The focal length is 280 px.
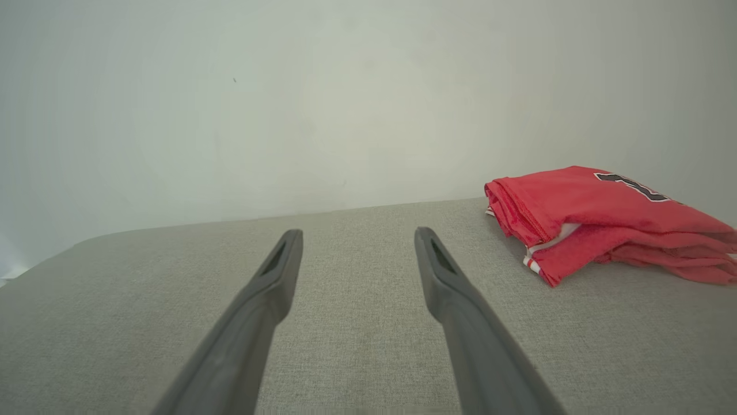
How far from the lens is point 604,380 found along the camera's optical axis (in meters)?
0.187

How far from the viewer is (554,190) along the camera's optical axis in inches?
12.18

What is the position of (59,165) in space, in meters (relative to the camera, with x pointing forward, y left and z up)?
(0.686, 0.790, 0.162)

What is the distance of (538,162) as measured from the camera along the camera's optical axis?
1.926 feet

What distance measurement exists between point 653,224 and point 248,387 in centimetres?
35.2

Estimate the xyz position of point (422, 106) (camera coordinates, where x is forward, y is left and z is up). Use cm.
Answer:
(55.9, -10.9, 24.5)

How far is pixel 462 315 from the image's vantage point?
2.91 inches

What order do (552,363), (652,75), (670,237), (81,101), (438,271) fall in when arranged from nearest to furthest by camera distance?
(438,271) < (552,363) < (670,237) < (652,75) < (81,101)

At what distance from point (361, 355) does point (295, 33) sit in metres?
0.568

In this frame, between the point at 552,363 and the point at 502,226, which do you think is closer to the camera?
the point at 552,363

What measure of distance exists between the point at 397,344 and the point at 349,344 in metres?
0.039

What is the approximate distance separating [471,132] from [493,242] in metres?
0.326

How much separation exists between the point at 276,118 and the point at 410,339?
538 millimetres

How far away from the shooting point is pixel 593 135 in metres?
0.553

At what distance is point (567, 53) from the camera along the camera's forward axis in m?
0.493

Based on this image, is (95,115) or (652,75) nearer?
(652,75)

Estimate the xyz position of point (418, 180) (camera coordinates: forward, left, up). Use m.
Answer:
(0.627, -0.113, 0.110)

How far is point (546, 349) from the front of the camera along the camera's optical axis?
21.1cm

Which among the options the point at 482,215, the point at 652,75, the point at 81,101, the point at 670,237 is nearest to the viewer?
the point at 670,237

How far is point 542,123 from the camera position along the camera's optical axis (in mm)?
552

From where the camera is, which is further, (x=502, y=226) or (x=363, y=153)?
(x=363, y=153)

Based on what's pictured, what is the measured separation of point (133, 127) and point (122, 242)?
30.0 cm

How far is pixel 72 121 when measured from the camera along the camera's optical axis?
24.86 inches
